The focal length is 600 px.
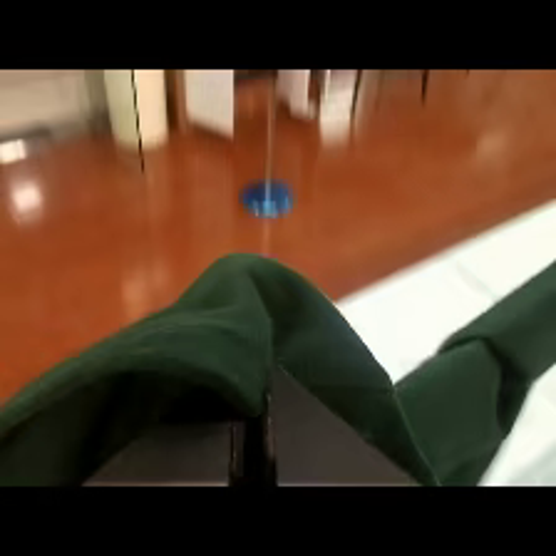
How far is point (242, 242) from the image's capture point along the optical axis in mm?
1163

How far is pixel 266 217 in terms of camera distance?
48.54 inches
